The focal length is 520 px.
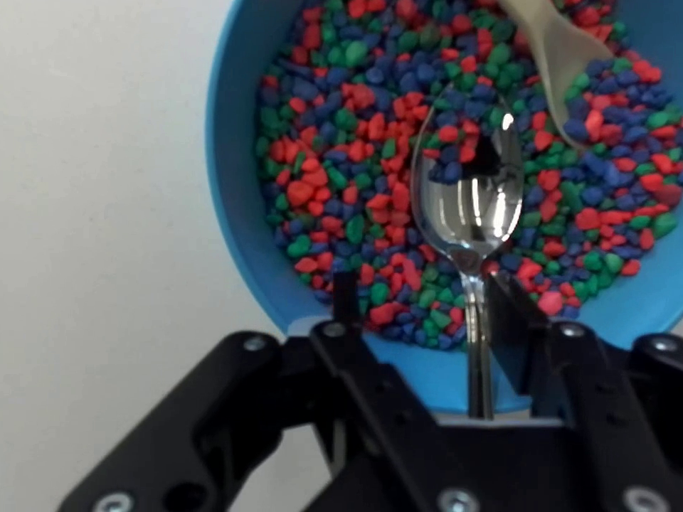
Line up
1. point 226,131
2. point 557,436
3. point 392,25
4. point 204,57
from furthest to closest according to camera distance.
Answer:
point 204,57 → point 392,25 → point 226,131 → point 557,436

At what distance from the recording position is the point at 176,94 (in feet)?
0.69

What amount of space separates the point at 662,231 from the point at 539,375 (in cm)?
9.0

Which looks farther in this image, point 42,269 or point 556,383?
point 42,269

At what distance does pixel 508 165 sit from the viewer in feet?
0.61

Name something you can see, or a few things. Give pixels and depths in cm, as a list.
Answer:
- spoon [470,249]: 18.6 cm
- cereal [350,192]: 18.2 cm

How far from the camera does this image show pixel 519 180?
0.613ft

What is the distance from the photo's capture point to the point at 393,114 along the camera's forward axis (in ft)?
0.61

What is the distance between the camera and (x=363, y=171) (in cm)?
18.3

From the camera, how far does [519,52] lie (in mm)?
188

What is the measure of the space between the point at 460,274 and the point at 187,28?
14.4cm

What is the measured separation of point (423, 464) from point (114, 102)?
193 mm

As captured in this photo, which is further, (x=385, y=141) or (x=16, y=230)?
(x=16, y=230)

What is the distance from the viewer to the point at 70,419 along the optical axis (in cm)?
22.6

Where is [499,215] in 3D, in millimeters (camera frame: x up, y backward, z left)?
(14, -186, -56)

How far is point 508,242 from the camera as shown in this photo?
195mm

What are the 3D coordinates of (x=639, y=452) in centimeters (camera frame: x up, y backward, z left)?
(-3.0, -8.0, -4.5)

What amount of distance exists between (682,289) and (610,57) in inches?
3.36
